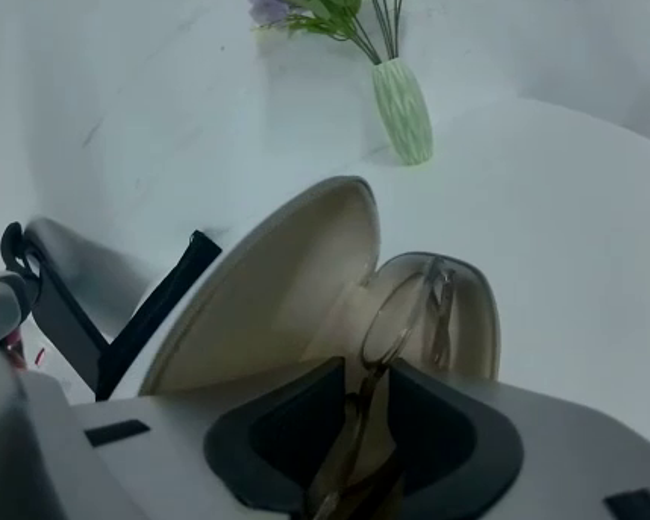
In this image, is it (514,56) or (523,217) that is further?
(514,56)

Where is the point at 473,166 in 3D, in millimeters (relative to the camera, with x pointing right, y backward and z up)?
(183, -235, 120)

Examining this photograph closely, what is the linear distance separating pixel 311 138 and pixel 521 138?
0.321m

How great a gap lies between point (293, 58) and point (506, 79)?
36.7cm

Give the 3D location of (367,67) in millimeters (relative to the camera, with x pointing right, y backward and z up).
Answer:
(52, -277, 289)

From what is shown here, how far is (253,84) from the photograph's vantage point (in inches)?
11.48

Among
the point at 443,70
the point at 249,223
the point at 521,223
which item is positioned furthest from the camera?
the point at 249,223

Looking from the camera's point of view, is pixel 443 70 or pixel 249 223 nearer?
pixel 443 70

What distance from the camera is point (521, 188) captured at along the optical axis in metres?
0.181

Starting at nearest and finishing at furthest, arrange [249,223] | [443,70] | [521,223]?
[521,223]
[443,70]
[249,223]

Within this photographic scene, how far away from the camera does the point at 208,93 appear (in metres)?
0.294

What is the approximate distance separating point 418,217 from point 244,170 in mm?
307

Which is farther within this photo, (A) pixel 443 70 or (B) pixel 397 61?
(A) pixel 443 70

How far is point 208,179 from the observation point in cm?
39.0

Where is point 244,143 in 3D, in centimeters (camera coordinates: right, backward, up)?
(-13.7, -35.3, 18.9)

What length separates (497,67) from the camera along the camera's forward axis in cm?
24.5

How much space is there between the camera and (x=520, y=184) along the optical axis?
185 mm

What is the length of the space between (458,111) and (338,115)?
204 mm

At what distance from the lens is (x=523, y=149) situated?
0.206m

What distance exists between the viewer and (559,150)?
0.173 meters

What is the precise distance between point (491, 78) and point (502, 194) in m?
0.269

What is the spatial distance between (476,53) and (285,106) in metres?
0.321

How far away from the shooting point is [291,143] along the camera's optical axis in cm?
35.7
